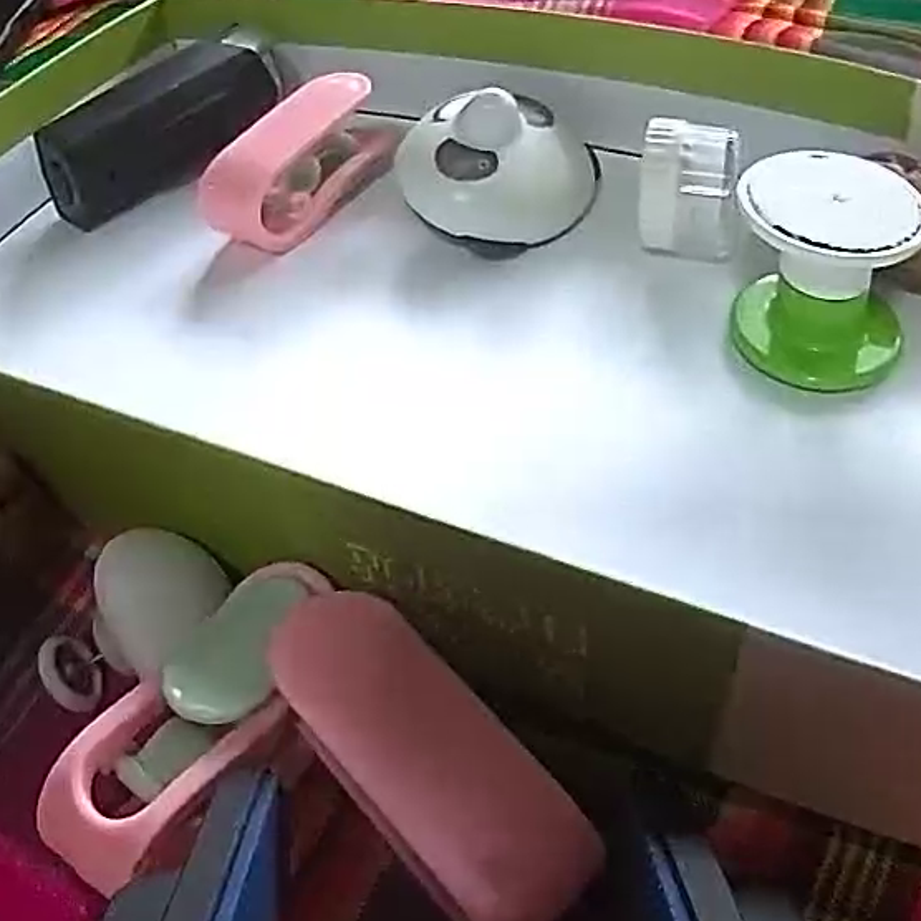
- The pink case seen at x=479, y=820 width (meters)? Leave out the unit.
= 0.018
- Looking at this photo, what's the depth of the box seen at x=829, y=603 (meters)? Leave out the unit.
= 0.144
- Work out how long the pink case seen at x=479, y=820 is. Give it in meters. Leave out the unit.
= 0.048
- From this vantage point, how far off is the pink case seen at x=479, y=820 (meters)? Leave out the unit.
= 0.110
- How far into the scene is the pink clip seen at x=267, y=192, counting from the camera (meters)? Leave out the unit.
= 0.204
